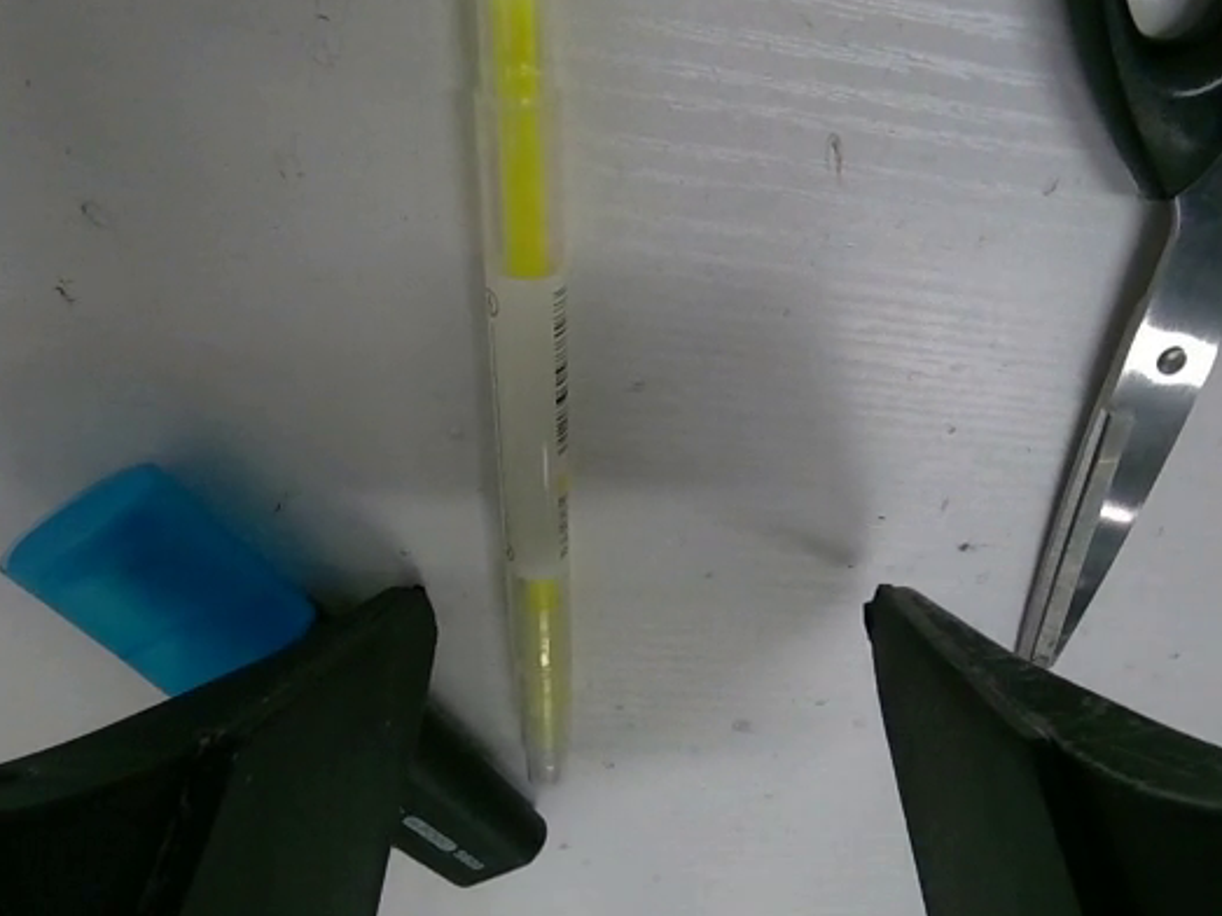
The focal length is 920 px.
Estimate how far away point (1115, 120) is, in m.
0.110
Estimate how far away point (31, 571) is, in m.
0.121
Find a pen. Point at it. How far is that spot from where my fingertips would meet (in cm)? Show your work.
Where the fingertips would meet: at (650, 603), depth: about 14.9 cm
Pen: at (522, 239), depth: about 11.1 cm
Ahead = object depth - fingertip depth = 11.1 - 14.9 = -3.8 cm
Right of the fingertips: about -1.4 cm
Down from the fingertips: about -4.8 cm
Distance = sqrt(ahead^2 + right^2 + down^2) = sqrt((-3.8)^2 + (-1.4)^2 + (-4.8)^2) = 6.3 cm
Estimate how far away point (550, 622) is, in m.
0.152
